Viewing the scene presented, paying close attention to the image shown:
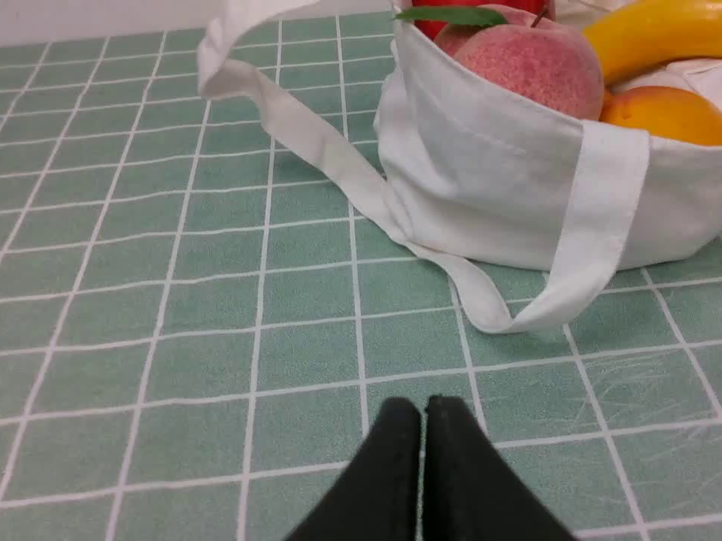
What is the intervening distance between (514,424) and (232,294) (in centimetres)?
15.1

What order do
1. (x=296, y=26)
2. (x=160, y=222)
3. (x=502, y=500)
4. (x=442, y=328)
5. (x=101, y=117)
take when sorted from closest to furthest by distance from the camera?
(x=502, y=500), (x=442, y=328), (x=160, y=222), (x=101, y=117), (x=296, y=26)

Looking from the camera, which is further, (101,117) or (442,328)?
(101,117)

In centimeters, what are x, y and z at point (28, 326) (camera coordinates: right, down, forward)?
(-15.7, 2.7, 33.4)

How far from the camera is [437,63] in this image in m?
0.256

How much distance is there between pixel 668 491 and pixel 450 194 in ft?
0.483

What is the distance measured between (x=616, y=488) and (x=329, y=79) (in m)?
0.357

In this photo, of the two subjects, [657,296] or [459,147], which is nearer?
[459,147]

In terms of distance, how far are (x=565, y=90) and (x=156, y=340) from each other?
21.0 cm

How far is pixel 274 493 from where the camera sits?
0.257m

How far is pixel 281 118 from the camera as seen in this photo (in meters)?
0.383

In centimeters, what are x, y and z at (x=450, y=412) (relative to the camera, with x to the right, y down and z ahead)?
(1.4, 2.3, 10.7)

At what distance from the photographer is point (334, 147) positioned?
39.1 cm

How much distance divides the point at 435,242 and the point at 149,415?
0.504 feet

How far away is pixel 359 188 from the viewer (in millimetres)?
383

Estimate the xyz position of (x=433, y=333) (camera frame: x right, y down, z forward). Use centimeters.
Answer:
(3.3, 2.9, 30.9)

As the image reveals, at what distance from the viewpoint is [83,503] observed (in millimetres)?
262

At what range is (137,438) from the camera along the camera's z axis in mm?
281

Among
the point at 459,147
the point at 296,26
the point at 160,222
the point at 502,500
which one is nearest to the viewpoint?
the point at 502,500

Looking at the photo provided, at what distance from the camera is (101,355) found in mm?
317

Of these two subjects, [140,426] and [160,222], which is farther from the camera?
[160,222]

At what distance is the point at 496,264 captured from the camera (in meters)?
0.335

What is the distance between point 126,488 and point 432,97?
0.627 ft
